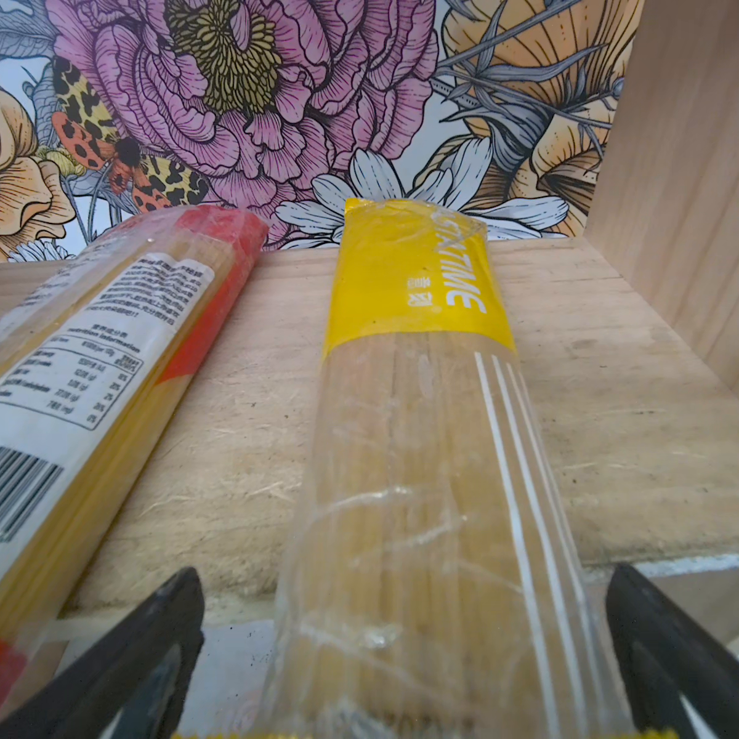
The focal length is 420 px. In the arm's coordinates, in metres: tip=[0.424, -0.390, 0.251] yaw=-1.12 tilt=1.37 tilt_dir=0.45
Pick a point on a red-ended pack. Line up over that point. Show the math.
Red-ended pack: at (87, 358)
Spot straight below the gripper: (404, 596)
Gap right in the image: about -0.103 m
Gap up in the image: about 0.064 m
Image right, in the arm's axes = (cos(yaw), sin(yaw)) = (cos(-1.12), sin(-1.12)) = (0.436, -0.900)
Image up, in the arm's axes = (-sin(yaw), cos(yaw)) = (0.900, 0.436)
Move = gap right * image right + gap up * image up = -0.103 * (0.436, -0.900) + 0.064 * (0.900, 0.436) = (0.013, 0.121) m
New position = tip + move = (0.424, -0.390) + (0.013, 0.121) = (0.437, -0.269) m
Distance to move = sqrt(0.013^2 + 0.121^2) = 0.122 m
Already lined up (within 0.02 m)? 0.122 >= 0.02, so no
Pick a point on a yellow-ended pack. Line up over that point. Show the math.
Yellow-ended pack: at (407, 416)
Spot straight below the gripper: (404, 596)
Gap right in the image: about 0.000 m
Gap up in the image: about 0.035 m
Image right, in the arm's axes = (cos(yaw), sin(yaw)) = (cos(-1.12), sin(-1.12)) = (0.436, -0.900)
Image up, in the arm's axes = (-sin(yaw), cos(yaw)) = (0.900, 0.436)
Move = gap right * image right + gap up * image up = 0.000 * (0.436, -0.900) + 0.035 * (0.900, 0.436) = (0.032, 0.015) m
New position = tip + move = (0.424, -0.390) + (0.032, 0.015) = (0.456, -0.375) m
Distance to move = sqrt(0.032^2 + 0.015^2) = 0.035 m
Already lined up (within 0.02 m)? 0.035 >= 0.02, so no
